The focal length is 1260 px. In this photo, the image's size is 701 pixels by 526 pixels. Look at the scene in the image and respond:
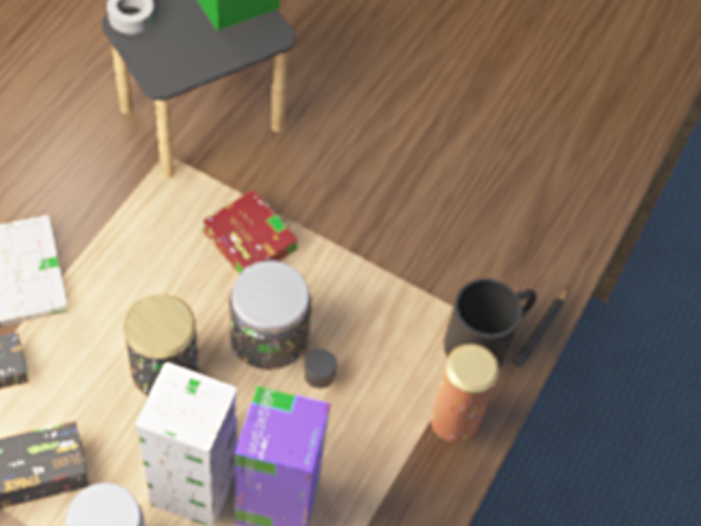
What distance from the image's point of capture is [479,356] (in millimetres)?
1268

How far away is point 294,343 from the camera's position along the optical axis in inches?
53.20

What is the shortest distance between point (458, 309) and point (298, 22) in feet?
1.606

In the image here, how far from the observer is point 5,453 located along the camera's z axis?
1273mm

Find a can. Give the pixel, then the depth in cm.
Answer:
[464,393], 125.8 cm

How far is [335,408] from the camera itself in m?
1.373

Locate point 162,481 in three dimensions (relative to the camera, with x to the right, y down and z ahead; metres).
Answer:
(-0.183, 0.213, 1.227)

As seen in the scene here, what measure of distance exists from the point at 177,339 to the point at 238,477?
0.564 feet

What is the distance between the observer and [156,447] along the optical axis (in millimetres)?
1157

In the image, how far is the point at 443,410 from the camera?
1314 mm

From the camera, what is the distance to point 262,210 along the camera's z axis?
146.9cm

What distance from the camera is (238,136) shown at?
1555mm

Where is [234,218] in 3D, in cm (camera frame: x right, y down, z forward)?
(-13.6, -5.2, 146.0)
